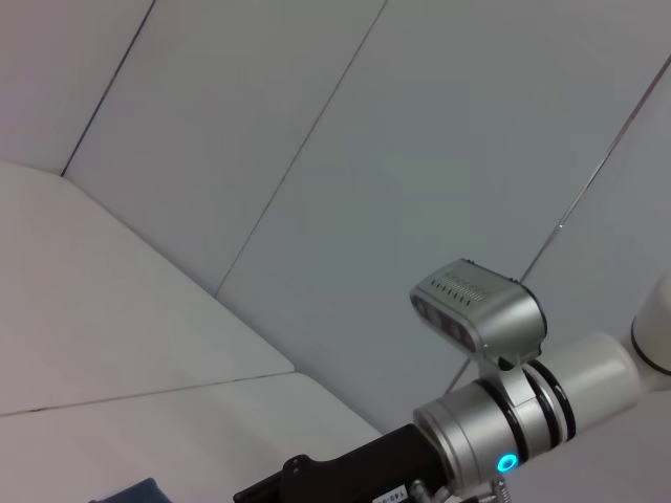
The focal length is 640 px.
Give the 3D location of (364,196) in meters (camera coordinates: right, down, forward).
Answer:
(0.052, -0.087, 0.933)

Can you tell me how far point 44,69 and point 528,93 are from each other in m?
0.739

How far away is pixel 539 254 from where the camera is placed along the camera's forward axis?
832mm

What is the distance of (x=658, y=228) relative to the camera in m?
0.778

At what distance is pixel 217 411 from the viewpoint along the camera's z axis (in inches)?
26.54

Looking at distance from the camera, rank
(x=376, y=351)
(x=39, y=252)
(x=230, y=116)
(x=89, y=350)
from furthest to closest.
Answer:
(x=230, y=116) > (x=376, y=351) > (x=39, y=252) > (x=89, y=350)

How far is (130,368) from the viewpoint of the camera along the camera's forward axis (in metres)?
0.659

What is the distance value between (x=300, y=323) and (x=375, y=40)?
0.435 metres

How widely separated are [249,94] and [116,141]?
0.881ft

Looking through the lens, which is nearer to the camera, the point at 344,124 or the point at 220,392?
the point at 220,392

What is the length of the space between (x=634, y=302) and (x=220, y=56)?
0.721 metres

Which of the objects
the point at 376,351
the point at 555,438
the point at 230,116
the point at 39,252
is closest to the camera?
the point at 555,438

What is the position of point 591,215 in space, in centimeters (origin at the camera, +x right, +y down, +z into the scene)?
(33.1, -5.1, 80.9)

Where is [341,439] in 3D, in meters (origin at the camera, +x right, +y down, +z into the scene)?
(0.015, 0.225, 0.782)

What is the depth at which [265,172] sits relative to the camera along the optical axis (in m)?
1.002

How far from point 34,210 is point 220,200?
271 mm

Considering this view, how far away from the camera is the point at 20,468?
0.443 m

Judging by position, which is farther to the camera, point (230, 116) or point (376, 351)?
point (230, 116)

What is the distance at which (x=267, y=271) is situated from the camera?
98.6cm

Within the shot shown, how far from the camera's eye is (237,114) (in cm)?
103.1

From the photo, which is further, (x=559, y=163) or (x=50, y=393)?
(x=559, y=163)

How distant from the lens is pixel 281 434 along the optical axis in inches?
27.86

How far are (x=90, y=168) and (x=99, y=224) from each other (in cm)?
16.7
